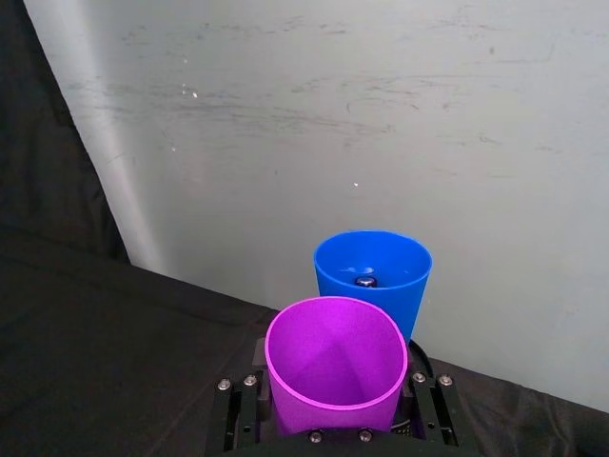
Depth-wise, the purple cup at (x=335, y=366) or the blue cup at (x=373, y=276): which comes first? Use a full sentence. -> Looking at the purple cup at (x=335, y=366) and the blue cup at (x=373, y=276), the camera sits closer to the purple cup.
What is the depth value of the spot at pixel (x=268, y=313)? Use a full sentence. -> In this image, the depth of the spot at pixel (x=268, y=313) is roughly 42.3 centimetres.
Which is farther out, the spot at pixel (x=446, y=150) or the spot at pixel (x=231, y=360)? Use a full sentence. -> Measured from the camera, the farther of the spot at pixel (x=446, y=150) and the spot at pixel (x=231, y=360) is the spot at pixel (x=446, y=150).
